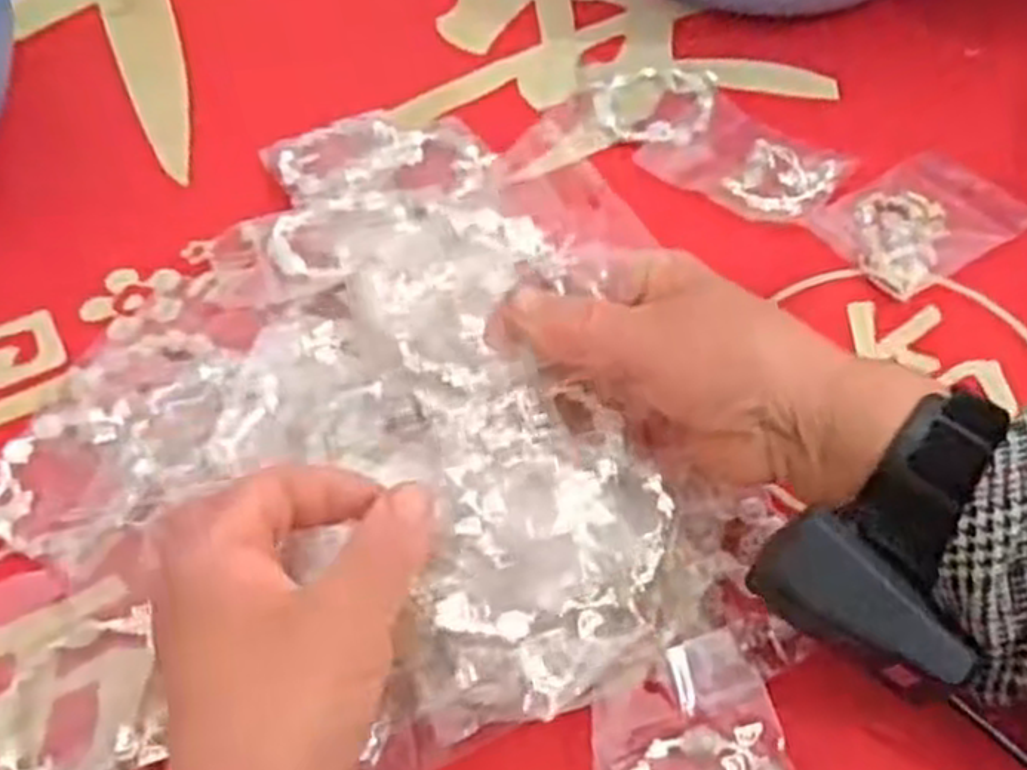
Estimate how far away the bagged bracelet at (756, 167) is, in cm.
53.1
